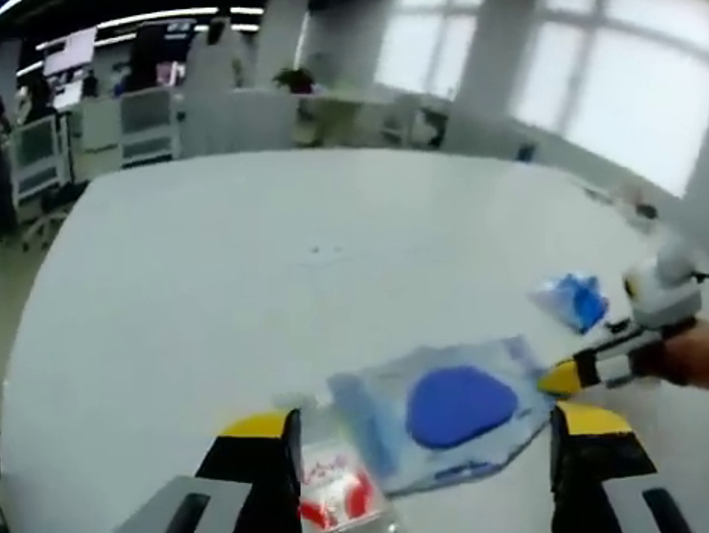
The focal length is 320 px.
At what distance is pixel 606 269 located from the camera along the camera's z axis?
1.796 ft

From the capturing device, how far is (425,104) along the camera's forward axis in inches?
108.39

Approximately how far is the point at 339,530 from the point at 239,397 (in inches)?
6.07

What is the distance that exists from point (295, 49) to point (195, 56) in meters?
3.613

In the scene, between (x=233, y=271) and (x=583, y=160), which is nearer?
(x=233, y=271)

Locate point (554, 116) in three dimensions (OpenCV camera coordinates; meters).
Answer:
(1.571, -1.267, 2.056)

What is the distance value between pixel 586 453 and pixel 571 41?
117.83 inches

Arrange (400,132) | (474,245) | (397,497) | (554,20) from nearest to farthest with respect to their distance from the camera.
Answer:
(397,497)
(474,245)
(554,20)
(400,132)

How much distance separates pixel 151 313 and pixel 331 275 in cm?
23.6

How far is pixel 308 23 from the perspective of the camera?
4.663 meters

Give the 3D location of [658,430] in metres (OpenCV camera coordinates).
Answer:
(0.342, 0.197, 0.211)

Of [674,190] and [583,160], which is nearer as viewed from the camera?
[674,190]

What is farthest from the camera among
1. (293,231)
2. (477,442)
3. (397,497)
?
(293,231)

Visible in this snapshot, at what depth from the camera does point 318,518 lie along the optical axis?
13.6cm

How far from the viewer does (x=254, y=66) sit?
4448 millimetres

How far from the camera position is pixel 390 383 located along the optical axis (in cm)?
26.9

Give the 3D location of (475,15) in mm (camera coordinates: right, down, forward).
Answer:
(1083, -2613, 2411)

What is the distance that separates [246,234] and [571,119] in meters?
2.598

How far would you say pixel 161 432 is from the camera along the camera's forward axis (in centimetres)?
20.9

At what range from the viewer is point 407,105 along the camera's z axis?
2.827 meters

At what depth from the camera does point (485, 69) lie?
2520 mm

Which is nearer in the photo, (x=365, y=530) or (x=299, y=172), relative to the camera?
(x=365, y=530)

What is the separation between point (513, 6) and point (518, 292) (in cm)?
318.6
